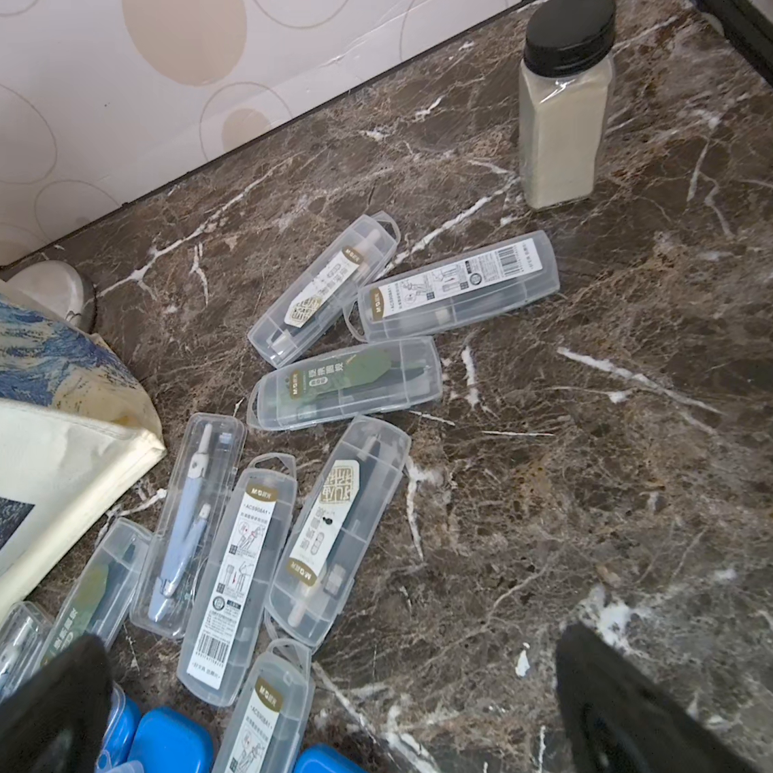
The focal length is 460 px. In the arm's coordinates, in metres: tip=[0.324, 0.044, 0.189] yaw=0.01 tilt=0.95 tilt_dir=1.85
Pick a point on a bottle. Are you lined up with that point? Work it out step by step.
Bottle: pixel (566, 71)
Going straight down, the gripper lands at: (448, 638)
Error right in the image: about 0.098 m
Error up in the image: about 0.248 m
Image right, in the arm's axes = (cos(yaw), sin(yaw)) = (cos(0.01), sin(0.01)) = (1.000, 0.010)
Image up, in the arm's axes = (-sin(yaw), cos(yaw)) = (-0.010, 1.000)
Move = error right * image right + error up * image up = 0.098 * (1.000, 0.010) + 0.248 * (-0.010, 1.000) = (0.096, 0.249) m
Goal = tip + move = (0.324, 0.044) + (0.096, 0.249) = (0.420, 0.293) m
Length of the move = sqrt(0.096^2 + 0.249^2) = 0.267 m
Lined up (within 0.02 m)? 0.267 >= 0.02, so no
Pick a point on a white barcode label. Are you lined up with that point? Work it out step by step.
White barcode label: pixel (489, 267)
Going straight down, the gripper lands at: (448, 638)
Error right in the image: about 0.050 m
Error up in the image: about 0.201 m
Image right, in the arm's axes = (cos(yaw), sin(yaw)) = (cos(0.01), sin(0.01)) = (1.000, 0.010)
Image up, in the arm's axes = (-sin(yaw), cos(yaw)) = (-0.010, 1.000)
Move = error right * image right + error up * image up = 0.050 * (1.000, 0.010) + 0.201 * (-0.010, 1.000) = (0.048, 0.202) m
Goal = tip + move = (0.324, 0.044) + (0.048, 0.202) = (0.372, 0.246) m
Length of the move = sqrt(0.048^2 + 0.202^2) = 0.208 m
Lined up (within 0.02 m)? 0.208 >= 0.02, so no
